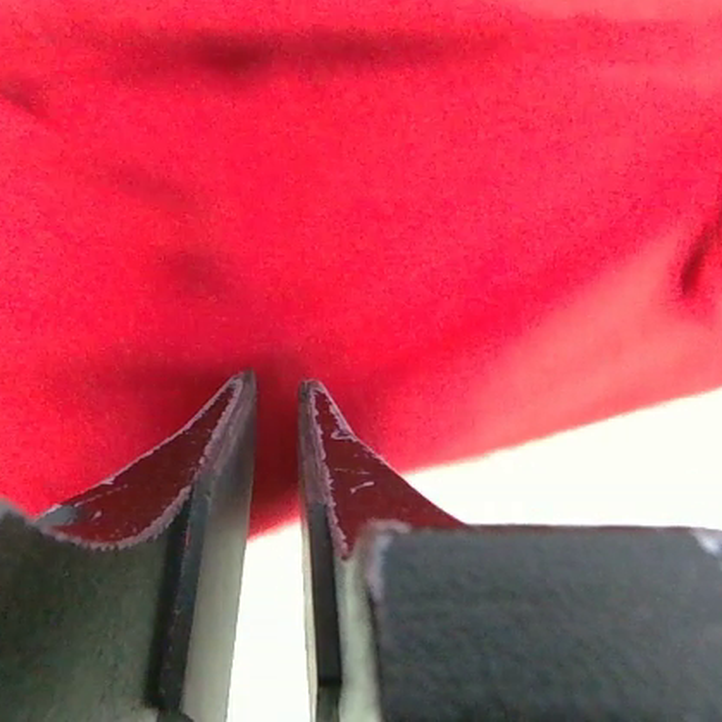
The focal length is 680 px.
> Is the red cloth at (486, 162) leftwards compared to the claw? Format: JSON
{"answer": false}
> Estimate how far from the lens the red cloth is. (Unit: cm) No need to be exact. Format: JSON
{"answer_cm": 17}
